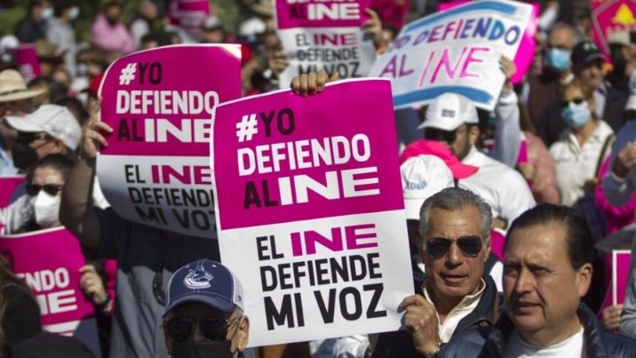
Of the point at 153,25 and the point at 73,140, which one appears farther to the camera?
the point at 153,25

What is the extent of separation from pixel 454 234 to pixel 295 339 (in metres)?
0.79

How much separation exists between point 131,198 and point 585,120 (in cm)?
479

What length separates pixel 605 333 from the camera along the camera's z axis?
4283 mm

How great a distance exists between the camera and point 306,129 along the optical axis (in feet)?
19.2

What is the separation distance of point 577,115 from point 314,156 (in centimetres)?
508

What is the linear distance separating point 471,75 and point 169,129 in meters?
2.69

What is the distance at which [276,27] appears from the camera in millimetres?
10151

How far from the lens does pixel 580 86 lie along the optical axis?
1125 cm

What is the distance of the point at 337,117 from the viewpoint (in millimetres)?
5803

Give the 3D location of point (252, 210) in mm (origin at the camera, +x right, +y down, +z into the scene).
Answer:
(-238, 114, 5860)

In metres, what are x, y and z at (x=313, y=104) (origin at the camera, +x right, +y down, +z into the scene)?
(-0.02, -0.27, 5.84)

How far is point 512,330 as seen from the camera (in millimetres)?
4404

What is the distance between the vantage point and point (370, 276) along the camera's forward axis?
18.5 ft

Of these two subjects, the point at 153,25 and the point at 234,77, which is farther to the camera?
the point at 153,25

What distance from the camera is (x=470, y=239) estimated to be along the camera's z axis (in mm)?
5248

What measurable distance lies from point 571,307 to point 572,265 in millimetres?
135

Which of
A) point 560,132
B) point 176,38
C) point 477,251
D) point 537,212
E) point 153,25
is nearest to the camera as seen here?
point 537,212

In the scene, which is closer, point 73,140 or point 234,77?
point 234,77

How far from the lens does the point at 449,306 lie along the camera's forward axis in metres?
5.33

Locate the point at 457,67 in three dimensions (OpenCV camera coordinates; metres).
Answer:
(0.78, -0.63, 8.97)

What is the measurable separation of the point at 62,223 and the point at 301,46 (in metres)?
3.74

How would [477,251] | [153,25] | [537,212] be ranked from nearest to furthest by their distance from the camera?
[537,212], [477,251], [153,25]
